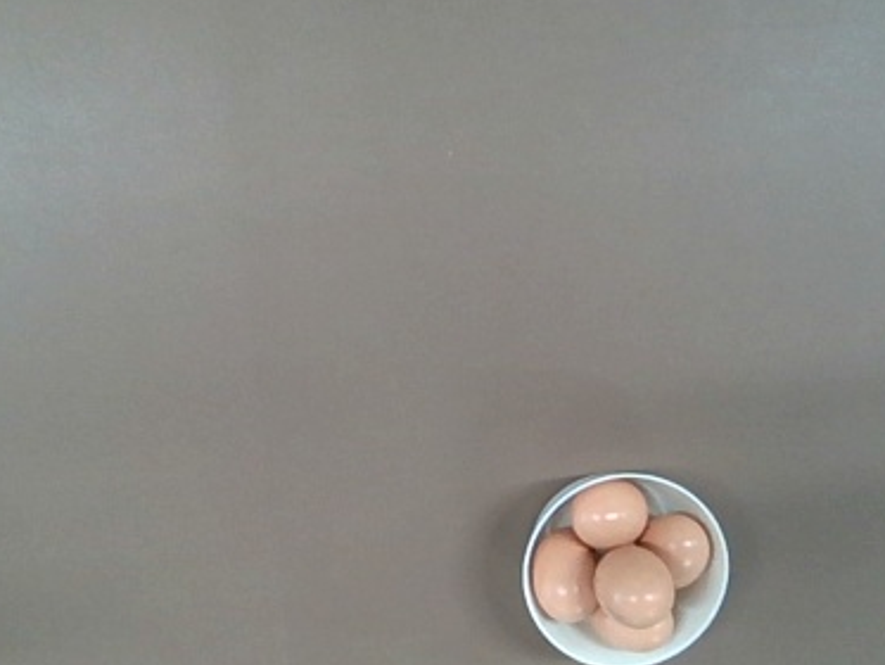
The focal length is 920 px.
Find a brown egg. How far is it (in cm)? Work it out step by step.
Position in the image: (563, 564)
Endpoints: (561, 530), (565, 620)
Apparent span = √((565 - 561)² + (620 - 530)²) = 90 px
Physical span ≈ 5.1 cm
Depth = focal length · physical span / apparent span = 920 · 5.1 / 90 = 52.1 cm
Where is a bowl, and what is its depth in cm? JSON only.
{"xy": [701, 604], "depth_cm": 53.0}
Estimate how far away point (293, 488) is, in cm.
56.2
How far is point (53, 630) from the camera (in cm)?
57.8
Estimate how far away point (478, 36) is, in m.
0.517
